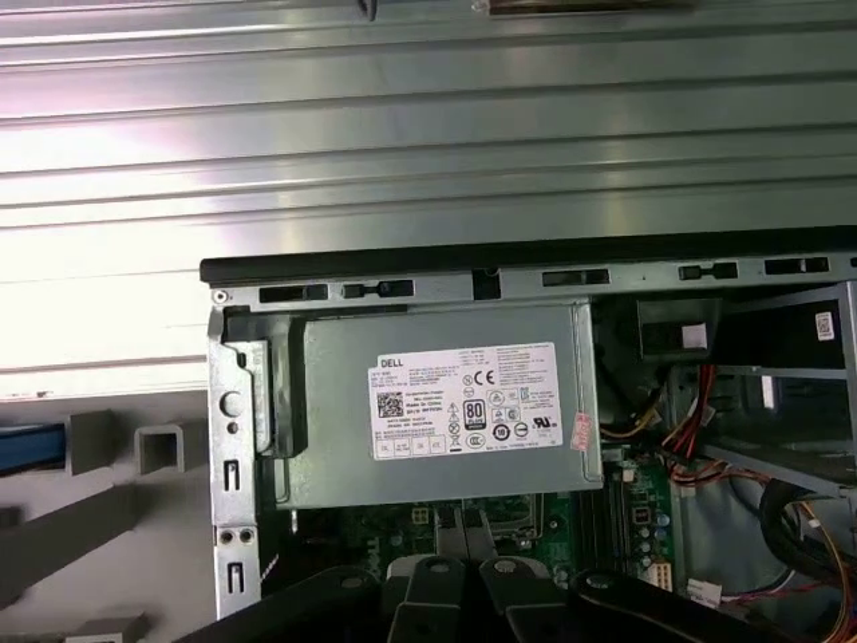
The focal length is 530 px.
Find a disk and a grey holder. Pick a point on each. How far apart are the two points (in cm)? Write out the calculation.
Disk: at (31, 446), depth ≈ 30.0 cm
Grey holder: at (146, 548), depth ≈ 35.6 cm
Gap across the image ≈ 8.9 cm
Depth gap = 35.6 − 30.0 = 5.6 cm
Distance = √(gap across the image² + depth gap²) = √(8.9² + 5.6²) = 10.5 cm
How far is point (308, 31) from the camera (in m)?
0.39
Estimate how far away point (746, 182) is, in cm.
38.7
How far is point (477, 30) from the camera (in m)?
0.39
